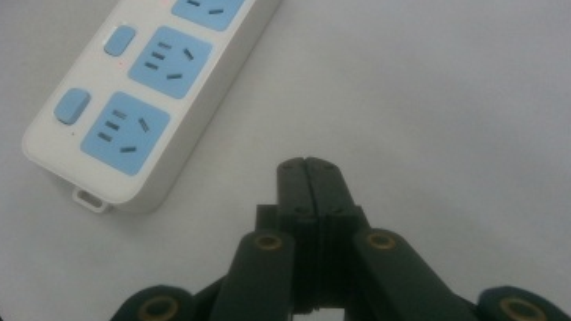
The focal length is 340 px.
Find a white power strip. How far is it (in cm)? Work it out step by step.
Location: (123, 118)
Edge pixels: (96, 36), (214, 109)
Apparent size = sqrt((214 - 96)**2 + (109 - 36)**2) = 139 px
Real size ~ 7.3 cm
Distance = focal length * real size / apparent size = 340 * 7.3 / 139 = 17.9 cm
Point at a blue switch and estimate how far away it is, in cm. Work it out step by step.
Location: (69, 107)
Edge pixels: (61, 120), (81, 90)
Apparent size = sqrt((81 - 61)**2 + (120 - 90)**2) = 36 px
Real size ~ 1.7 cm
Distance = focal length * real size / apparent size = 340 * 1.7 / 36 = 16.1 cm
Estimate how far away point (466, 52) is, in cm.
19.1
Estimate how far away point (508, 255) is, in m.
0.160
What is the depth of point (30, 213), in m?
0.185
